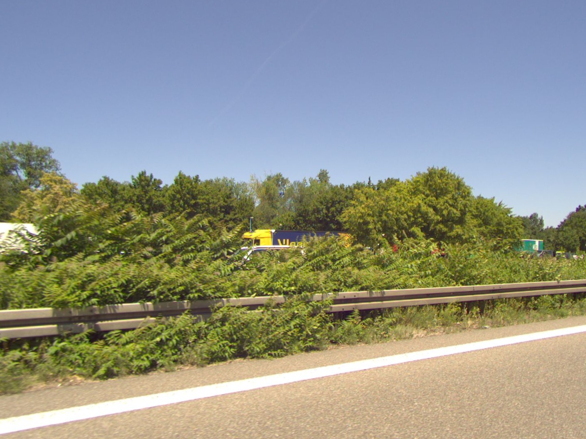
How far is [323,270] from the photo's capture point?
757cm

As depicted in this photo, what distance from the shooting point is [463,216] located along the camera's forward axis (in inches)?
1752

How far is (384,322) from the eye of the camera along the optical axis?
6.91 metres

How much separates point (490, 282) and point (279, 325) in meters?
5.32

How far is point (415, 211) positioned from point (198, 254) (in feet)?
132

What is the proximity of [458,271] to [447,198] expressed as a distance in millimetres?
36900

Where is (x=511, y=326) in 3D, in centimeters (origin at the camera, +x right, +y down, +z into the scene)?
(392, 185, 778)

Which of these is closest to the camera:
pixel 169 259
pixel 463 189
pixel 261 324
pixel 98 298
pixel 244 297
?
pixel 98 298

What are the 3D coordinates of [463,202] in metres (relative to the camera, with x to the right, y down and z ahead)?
(16.96, -1.56, 43.57)

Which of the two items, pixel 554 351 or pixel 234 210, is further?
pixel 234 210

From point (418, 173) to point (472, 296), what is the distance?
4528cm

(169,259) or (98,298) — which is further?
(169,259)

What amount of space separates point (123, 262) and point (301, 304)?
2.60 metres

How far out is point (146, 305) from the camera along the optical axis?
538 cm

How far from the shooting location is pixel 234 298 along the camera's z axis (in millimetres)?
5932

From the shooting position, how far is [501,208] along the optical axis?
58197 mm

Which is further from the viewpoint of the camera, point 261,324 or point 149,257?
point 149,257

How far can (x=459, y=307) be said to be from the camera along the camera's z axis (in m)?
8.57

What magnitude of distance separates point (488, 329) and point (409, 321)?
1.29 metres

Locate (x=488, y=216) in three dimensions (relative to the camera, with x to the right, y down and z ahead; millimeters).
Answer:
(25864, -369, 57969)

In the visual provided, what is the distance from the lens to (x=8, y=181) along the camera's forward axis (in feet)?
216

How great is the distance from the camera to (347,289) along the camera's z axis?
7.03m

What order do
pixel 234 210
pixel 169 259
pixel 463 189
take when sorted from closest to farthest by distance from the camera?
pixel 169 259 → pixel 463 189 → pixel 234 210
